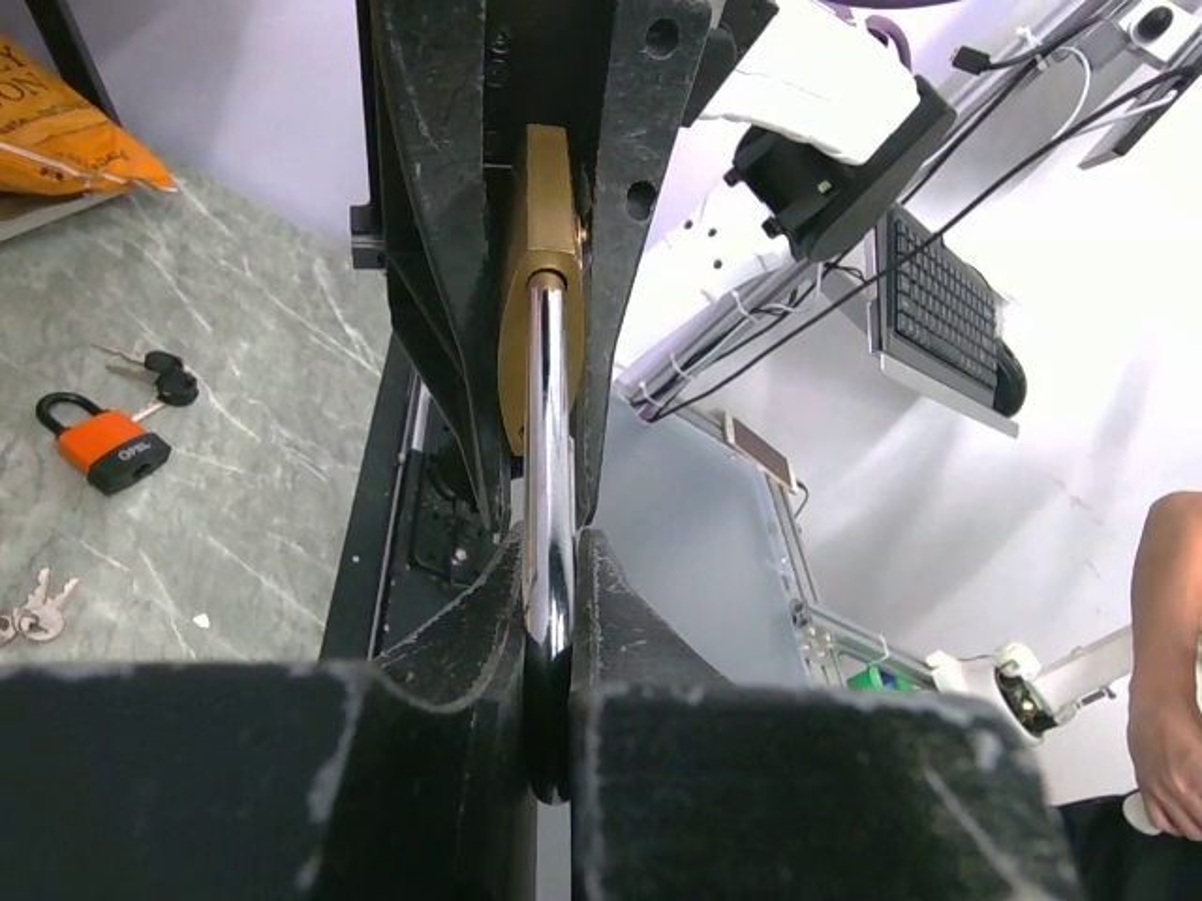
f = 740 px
What is the longest dimension of the padlock seen at 109,449? I need it in inches. Leave out the unit.
3.0

Measure the width of the padlock seen at 109,449 from the image. I need it in inches. Leave out the unit.
1.6

In this picture, how far from the camera is the padlock seen at 109,449? I need it in inches. Leave out the unit.
17.0

